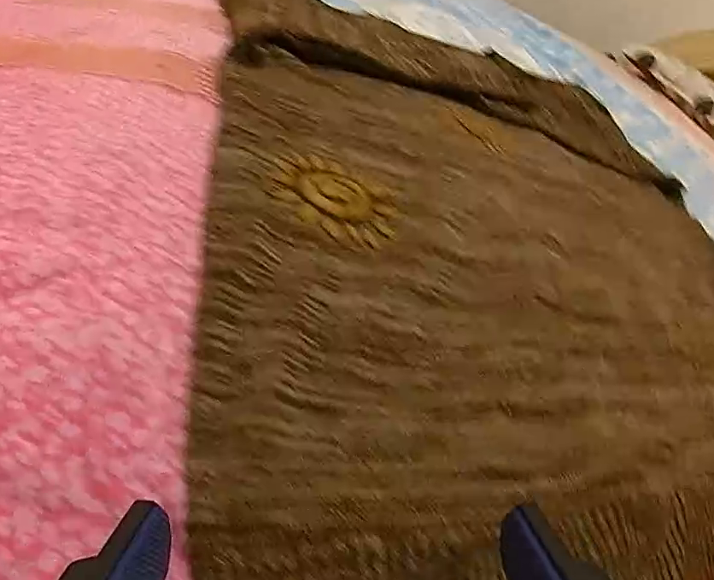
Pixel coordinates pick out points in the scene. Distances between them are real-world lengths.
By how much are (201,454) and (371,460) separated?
0.142ft

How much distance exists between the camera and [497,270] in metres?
0.207

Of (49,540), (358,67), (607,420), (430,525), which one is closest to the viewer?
(49,540)

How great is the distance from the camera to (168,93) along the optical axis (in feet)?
0.688

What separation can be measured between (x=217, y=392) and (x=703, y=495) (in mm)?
198

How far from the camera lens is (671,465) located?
0.579 feet

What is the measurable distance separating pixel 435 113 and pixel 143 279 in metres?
0.217

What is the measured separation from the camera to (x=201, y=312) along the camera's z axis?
14.0 centimetres

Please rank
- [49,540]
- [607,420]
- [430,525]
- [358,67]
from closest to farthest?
[49,540]
[430,525]
[607,420]
[358,67]

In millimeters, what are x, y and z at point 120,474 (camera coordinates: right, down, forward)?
(-52, 39, 102)

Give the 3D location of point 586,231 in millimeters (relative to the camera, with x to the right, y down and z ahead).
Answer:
(123, -34, 264)

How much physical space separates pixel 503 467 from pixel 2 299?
5.80 inches

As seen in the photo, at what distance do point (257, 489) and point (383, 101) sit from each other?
9.19 inches

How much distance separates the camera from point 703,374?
231mm

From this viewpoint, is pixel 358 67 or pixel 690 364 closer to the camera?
pixel 690 364

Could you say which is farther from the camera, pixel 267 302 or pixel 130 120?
pixel 130 120

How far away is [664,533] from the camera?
0.502 ft

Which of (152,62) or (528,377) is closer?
(528,377)

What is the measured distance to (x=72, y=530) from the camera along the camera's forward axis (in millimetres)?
89

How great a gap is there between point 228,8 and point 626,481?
353 millimetres

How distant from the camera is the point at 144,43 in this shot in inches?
9.54

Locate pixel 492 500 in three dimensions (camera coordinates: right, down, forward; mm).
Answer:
(38, 57, 134)

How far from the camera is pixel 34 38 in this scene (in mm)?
214
